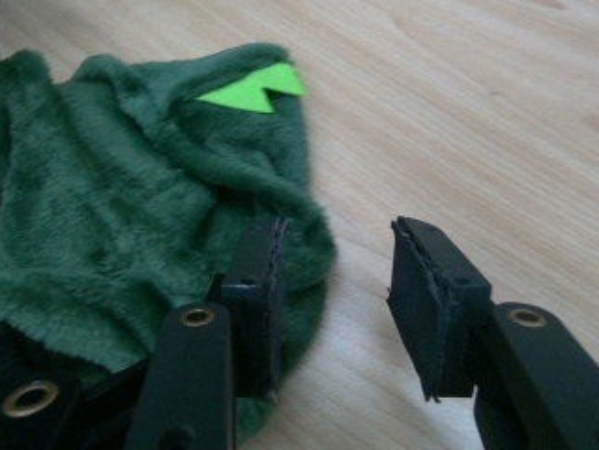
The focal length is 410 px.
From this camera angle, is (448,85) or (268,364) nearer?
(268,364)

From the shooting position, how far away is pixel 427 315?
0.266ft

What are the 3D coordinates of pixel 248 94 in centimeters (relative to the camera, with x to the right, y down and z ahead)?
(-1.8, -4.7, 14.6)

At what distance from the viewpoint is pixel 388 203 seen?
144mm

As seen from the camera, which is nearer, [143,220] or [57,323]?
[57,323]

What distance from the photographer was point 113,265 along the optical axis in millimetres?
128

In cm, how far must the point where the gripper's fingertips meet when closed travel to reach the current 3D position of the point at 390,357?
3.9

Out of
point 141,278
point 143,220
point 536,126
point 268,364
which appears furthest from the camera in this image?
point 536,126

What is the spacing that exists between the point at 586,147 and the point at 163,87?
158 millimetres

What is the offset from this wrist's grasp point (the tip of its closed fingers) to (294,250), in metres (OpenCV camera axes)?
(-0.011, 0.000, -0.002)

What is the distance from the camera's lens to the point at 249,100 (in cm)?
14.5

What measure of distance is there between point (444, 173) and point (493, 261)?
0.118 ft

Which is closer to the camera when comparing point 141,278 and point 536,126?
point 141,278

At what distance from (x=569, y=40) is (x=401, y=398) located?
165 mm

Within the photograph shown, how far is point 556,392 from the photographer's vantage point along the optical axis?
2.04 inches

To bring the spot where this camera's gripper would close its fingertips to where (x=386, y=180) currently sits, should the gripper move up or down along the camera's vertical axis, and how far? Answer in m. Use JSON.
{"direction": "up", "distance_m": 0.022}

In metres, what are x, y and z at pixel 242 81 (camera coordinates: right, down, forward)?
(-0.021, -0.052, 0.148)

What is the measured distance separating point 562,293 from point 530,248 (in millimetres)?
17

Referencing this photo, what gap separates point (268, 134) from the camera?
0.477 ft

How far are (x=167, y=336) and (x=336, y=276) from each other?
77 mm

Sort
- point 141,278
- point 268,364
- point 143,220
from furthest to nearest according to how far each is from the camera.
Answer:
point 143,220, point 141,278, point 268,364

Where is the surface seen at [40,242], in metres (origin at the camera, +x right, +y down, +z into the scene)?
(-0.084, 0.006, 0.132)

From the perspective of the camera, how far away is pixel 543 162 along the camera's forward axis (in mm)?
147

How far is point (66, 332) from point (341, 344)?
0.074 m

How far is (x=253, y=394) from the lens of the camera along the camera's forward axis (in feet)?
0.250

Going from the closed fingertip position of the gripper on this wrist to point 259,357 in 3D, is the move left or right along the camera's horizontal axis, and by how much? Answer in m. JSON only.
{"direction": "left", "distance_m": 0.018}

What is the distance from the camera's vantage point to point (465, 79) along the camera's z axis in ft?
0.544
